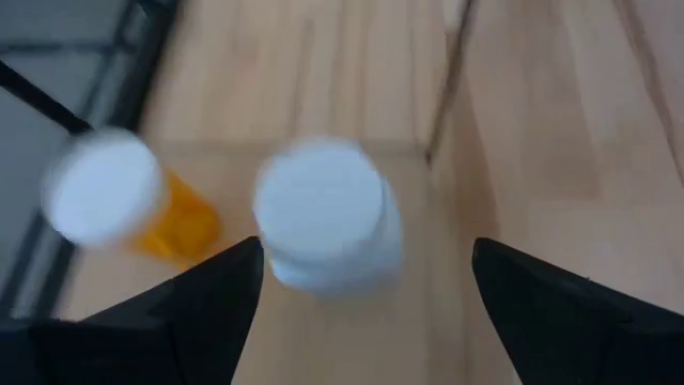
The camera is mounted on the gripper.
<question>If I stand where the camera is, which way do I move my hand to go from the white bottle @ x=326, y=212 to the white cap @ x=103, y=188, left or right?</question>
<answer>left</answer>
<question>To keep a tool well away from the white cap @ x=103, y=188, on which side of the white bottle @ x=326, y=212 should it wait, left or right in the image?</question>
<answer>right</answer>
